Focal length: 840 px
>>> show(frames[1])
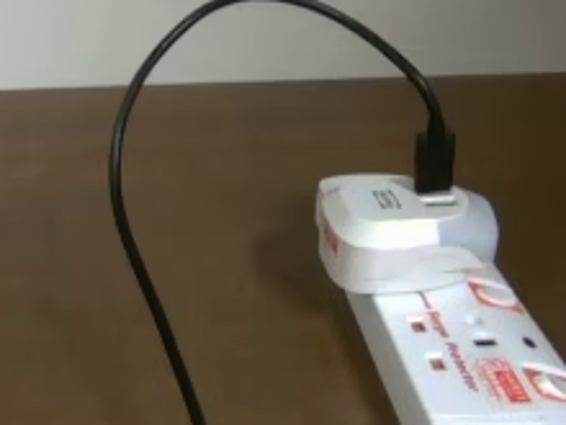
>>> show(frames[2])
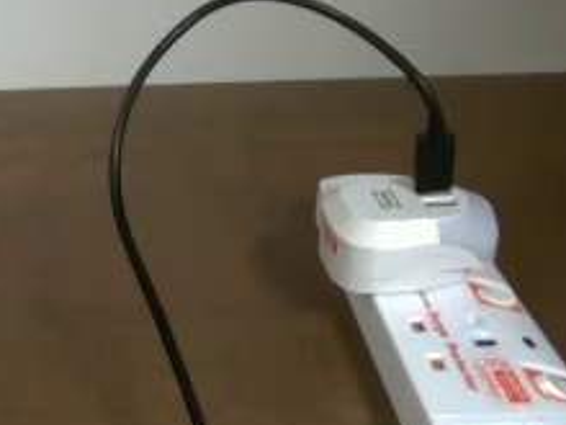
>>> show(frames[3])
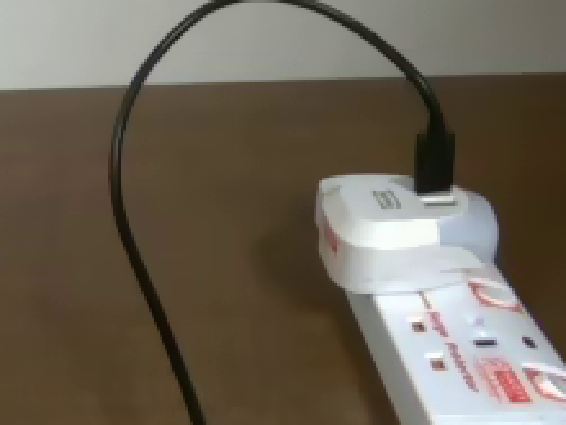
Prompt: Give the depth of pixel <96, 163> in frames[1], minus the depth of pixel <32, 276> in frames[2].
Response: 0.105 m

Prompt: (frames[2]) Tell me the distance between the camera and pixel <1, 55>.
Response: approximately 0.579 m

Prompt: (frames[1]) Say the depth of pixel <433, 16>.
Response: approximately 0.641 m

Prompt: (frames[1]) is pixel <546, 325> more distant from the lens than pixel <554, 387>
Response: yes

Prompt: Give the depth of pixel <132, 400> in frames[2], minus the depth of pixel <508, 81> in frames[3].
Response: -0.323 m

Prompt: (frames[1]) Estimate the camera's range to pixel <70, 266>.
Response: approximately 0.418 m

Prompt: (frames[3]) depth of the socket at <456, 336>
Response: approximately 0.358 m

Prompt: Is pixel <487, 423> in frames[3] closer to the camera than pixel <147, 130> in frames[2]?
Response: yes

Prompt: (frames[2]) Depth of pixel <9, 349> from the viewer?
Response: approximately 0.359 m

